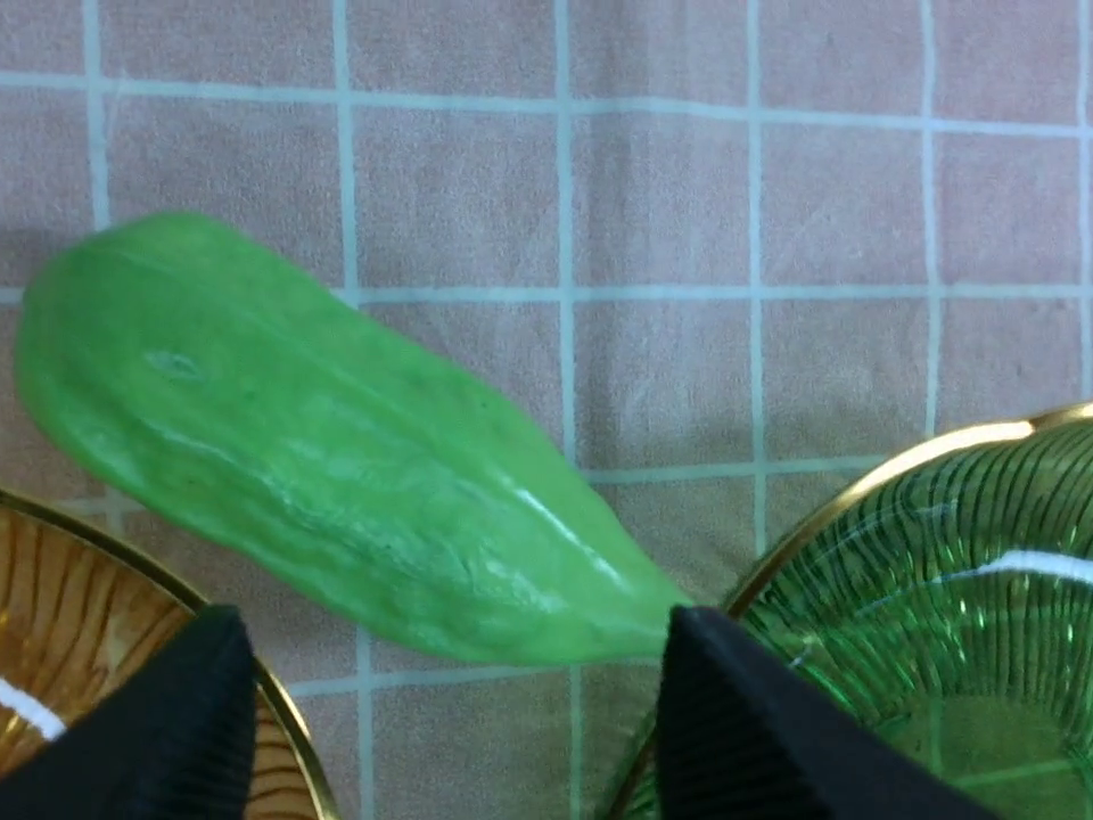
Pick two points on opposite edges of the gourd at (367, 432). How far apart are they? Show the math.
Real span ≈ 4.7 cm
Edge pixels: (278, 577), (420, 347)
Apparent span = √((420 - 278)² + (577 - 347)²) = 270 px
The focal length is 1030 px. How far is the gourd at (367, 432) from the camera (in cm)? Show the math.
Depth = focal length · real span / apparent span = 1030 · 4.7 / 270 = 17.9 cm
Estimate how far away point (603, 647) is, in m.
0.19
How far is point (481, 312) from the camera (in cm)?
21.7
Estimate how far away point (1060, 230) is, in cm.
26.6
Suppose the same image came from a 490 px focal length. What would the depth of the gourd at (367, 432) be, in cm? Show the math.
Depth = focal length · real span / apparent span = 490 · 4.7 / 270 = 8.5 cm
